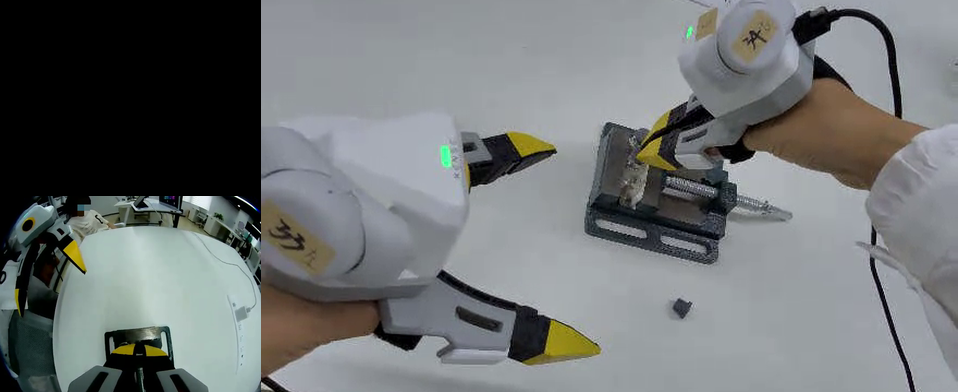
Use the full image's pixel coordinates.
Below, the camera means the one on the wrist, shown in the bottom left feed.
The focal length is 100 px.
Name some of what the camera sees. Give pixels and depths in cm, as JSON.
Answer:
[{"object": "vise", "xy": [137, 335], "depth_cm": 14.4}]

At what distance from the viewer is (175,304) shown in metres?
0.208

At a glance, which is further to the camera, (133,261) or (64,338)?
(133,261)

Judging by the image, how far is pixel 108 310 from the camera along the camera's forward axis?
0.708ft

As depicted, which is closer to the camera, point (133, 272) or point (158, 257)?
point (133, 272)

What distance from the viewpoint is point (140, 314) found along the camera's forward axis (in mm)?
205

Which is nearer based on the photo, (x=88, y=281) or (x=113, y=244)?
(x=88, y=281)

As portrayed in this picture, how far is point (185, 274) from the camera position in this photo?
0.247 m

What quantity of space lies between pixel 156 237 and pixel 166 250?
101 mm

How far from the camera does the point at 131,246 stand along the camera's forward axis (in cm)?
32.4

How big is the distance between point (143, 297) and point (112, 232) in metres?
0.388

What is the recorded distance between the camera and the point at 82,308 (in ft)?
0.737

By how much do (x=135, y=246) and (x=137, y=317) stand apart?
0.845 ft

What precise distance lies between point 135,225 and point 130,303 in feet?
8.603

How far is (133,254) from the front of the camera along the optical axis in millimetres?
299

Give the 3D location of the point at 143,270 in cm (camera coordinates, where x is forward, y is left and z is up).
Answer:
(26.3, -3.6, 6.7)

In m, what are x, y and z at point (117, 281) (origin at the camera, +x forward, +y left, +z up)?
(0.252, 0.034, 0.034)

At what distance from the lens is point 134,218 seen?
2.051 metres
